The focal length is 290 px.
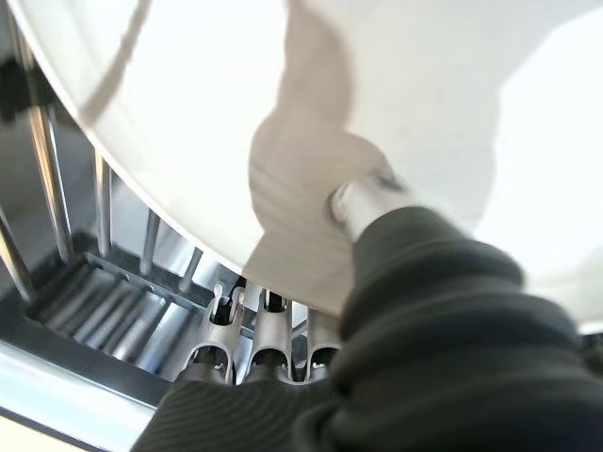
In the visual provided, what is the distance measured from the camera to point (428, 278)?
0.05 metres

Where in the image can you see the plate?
[188, 93]
